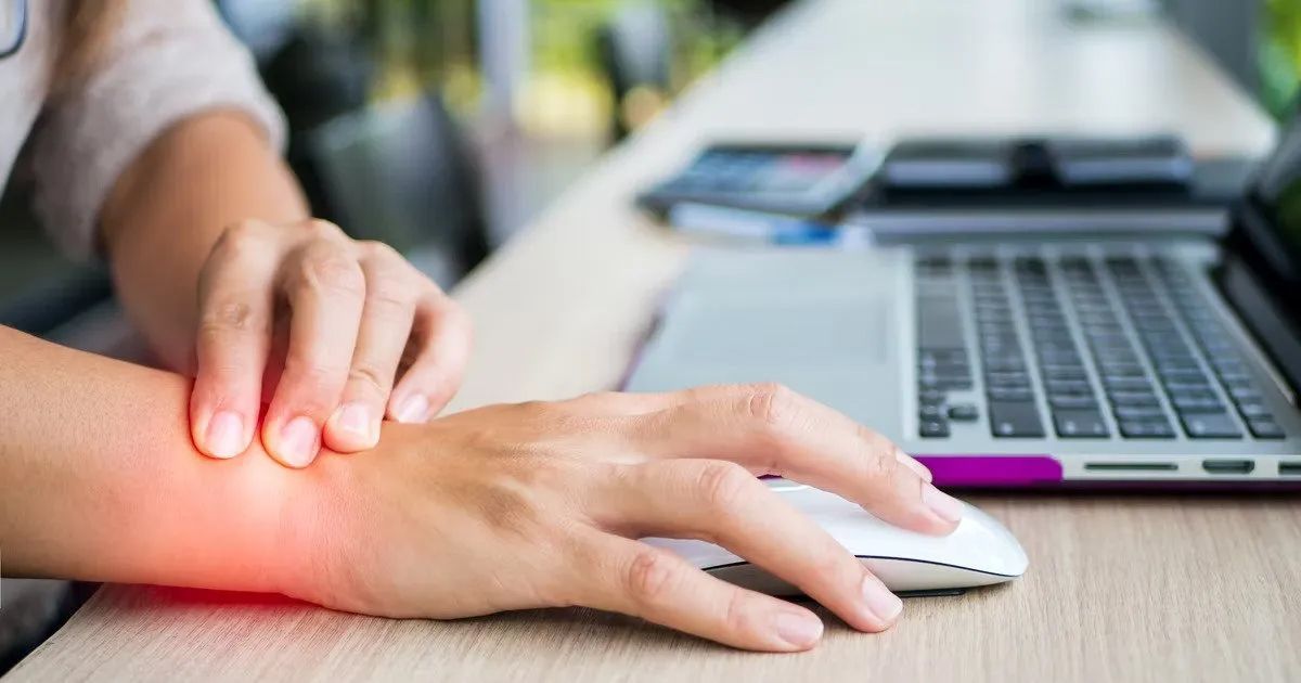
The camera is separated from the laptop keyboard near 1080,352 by 0.599 metres.
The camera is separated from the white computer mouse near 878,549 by 0.486 metres.
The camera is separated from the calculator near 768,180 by 0.866 metres.
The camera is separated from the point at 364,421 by 0.514 metres.
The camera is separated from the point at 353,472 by 0.505 metres.
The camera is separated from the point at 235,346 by 0.518 metres.
